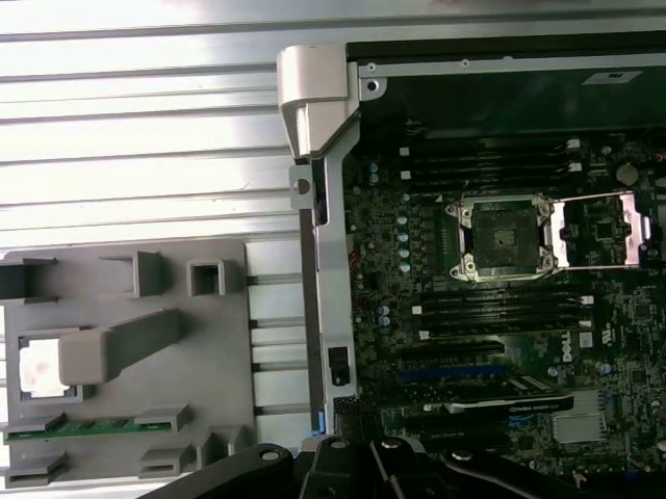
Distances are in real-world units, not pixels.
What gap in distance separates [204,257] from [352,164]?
15.7 centimetres

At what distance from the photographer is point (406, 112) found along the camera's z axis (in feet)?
0.952

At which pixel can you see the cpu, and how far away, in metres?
(42, 369), 0.352 metres

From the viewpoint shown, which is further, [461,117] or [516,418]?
[516,418]

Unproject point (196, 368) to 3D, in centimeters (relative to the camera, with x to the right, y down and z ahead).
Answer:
(-12.1, 10.4, 37.1)

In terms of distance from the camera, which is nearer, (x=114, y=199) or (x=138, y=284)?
(x=138, y=284)

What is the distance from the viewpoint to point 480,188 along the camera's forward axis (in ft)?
1.193

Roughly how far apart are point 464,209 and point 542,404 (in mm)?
166

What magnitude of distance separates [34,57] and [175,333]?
0.954ft

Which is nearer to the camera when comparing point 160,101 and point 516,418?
point 516,418

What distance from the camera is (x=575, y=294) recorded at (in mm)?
361

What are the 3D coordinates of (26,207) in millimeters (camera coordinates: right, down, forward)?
(-282, -43, 379)

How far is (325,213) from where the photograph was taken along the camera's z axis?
0.753ft

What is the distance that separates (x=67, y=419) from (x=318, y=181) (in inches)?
12.87

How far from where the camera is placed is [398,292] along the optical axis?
0.361 m

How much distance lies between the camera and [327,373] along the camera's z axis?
211 millimetres

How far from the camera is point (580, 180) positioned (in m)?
0.367

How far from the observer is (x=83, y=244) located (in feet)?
1.244
